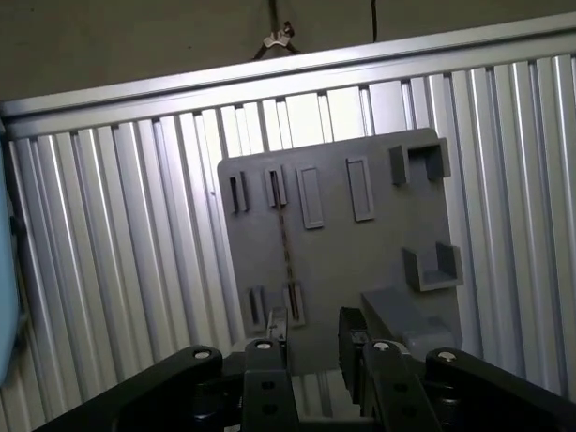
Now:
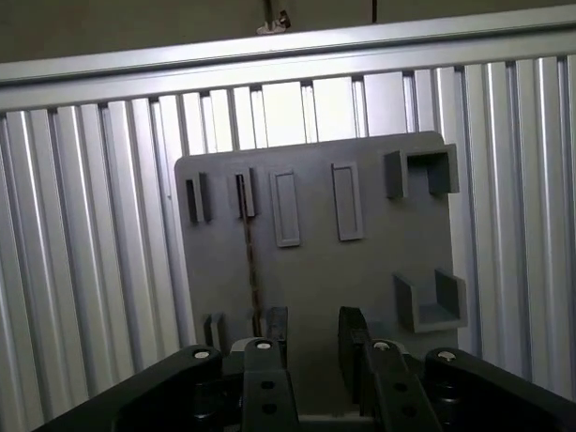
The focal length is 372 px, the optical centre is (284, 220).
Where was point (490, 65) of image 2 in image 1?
[472, 70]
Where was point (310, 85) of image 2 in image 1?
[325, 95]
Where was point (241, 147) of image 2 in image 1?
[271, 149]
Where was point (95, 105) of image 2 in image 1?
[149, 120]
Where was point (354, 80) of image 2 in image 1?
[360, 88]
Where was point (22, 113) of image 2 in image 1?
[90, 130]
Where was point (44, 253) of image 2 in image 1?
[112, 244]
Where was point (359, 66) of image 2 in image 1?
[365, 77]
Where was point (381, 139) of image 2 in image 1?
[385, 136]
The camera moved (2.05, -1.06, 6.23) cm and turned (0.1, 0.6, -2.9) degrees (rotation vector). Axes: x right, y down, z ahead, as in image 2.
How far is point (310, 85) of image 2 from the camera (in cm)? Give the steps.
In image 1: (325, 95)
Lens distortion: small
Without the rotation = (325, 95) rotated by (-0.1, -0.6, 2.9) degrees = (327, 98)
Parallax in x = 327 − 310 = 17 px
Pixels from centre = 327 − 284 = 43 px
Depth = (focal length × move right − pixels from centre × move ahead) / parallax = (372 × 2.05 − 43 × 6.23) / 17 = (762.6 − 267.89) / 17 = 494.71 / 17 = 29.1 cm
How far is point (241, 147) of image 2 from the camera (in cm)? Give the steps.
In image 1: (271, 149)
Lens distortion: small
Without the rotation = (271, 149) rotated by (-0.1, -0.6, 2.9) degrees = (271, 149)
Parallax in x = 271 − 241 = 30 px
Pixels from centre = 271 − 284 = -13 px
Depth = (focal length × move right − pixels from centre × move ahead) / parallax = (372 × 2.05 − (-13) × 6.23) / 30 = (762.6 − (-80.99)) / 30 = 843.59 / 30 = 28.1 cm
